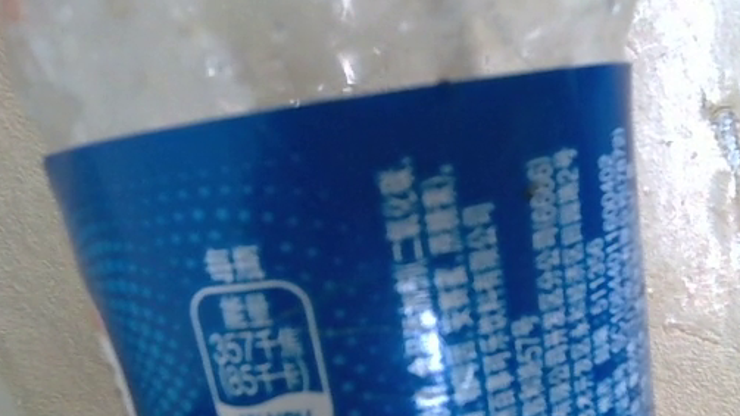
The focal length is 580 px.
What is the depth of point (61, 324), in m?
0.099
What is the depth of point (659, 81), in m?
0.085
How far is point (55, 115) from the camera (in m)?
0.084
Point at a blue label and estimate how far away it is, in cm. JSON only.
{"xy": [371, 303], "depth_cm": 4.8}
